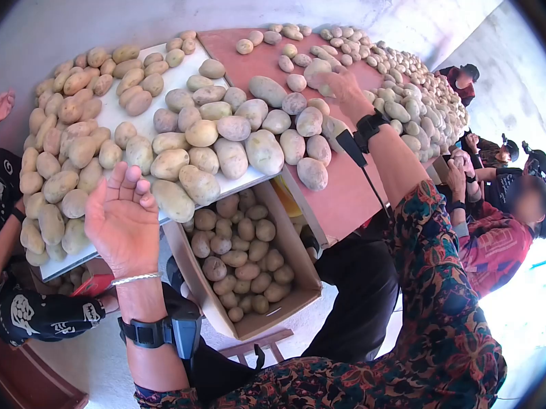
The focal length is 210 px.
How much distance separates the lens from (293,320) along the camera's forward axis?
2.389ft

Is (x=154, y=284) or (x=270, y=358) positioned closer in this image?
(x=154, y=284)

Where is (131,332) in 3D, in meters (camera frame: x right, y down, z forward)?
(-0.163, 0.149, 0.167)

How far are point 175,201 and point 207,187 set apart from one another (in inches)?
2.22

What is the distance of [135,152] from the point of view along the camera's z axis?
1.020 feet

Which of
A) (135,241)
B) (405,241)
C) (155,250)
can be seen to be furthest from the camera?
(405,241)

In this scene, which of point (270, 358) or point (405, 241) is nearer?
point (405, 241)

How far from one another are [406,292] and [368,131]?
0.779 feet

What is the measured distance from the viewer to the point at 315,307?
770 millimetres

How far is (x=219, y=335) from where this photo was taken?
0.62 m

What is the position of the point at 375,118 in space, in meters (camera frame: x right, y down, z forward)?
(0.160, -0.133, 0.278)

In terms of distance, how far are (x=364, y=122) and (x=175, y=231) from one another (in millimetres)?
491

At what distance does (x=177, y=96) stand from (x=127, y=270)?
0.37m

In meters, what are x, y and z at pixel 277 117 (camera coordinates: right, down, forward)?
(0.010, -0.181, 0.411)

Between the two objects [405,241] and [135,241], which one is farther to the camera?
[405,241]

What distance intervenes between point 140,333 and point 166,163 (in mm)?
268

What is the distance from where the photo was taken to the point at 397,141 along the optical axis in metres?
0.26

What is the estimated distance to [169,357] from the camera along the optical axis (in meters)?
0.18

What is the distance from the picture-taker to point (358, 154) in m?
0.33

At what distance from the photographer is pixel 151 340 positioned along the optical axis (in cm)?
17.1

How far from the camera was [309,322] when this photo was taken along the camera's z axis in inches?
29.35

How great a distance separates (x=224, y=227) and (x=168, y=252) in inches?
9.58

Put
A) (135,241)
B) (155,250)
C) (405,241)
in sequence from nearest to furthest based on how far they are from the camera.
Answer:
1. (135,241)
2. (155,250)
3. (405,241)
